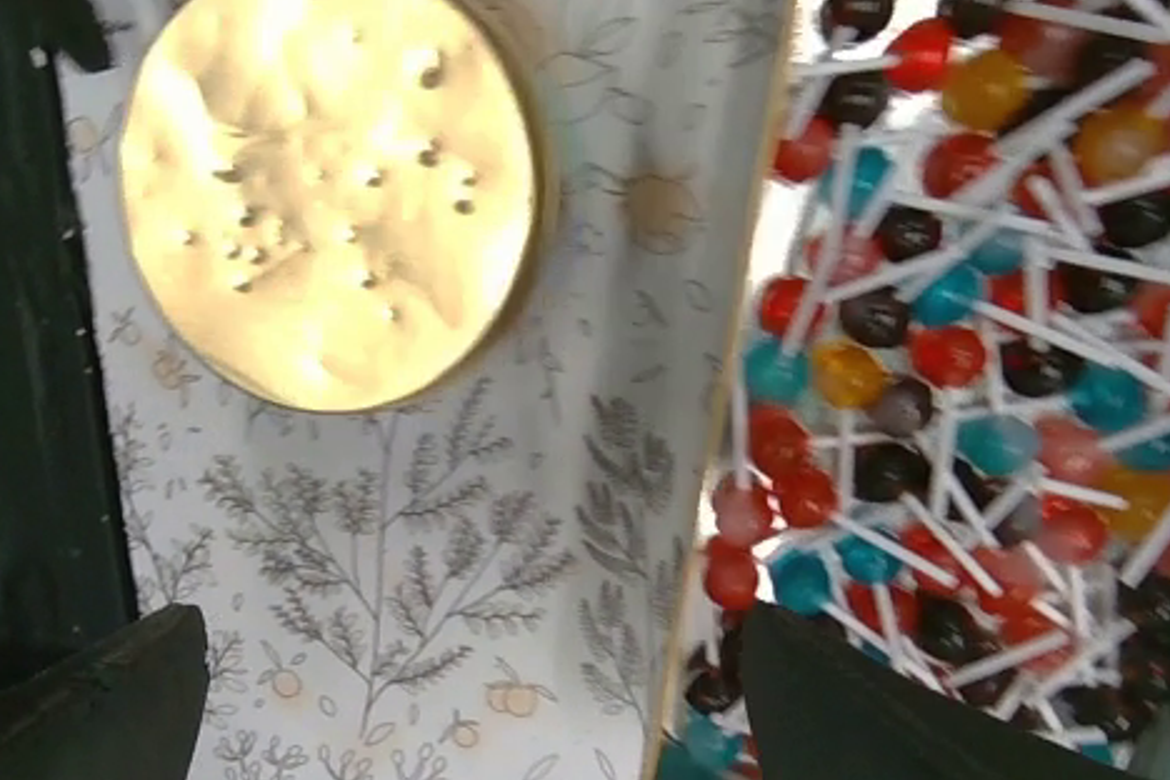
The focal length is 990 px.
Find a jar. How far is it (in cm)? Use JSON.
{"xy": [333, 178], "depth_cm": 17.5}
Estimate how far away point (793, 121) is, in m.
0.204
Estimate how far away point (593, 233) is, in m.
0.233
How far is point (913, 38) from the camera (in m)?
0.196
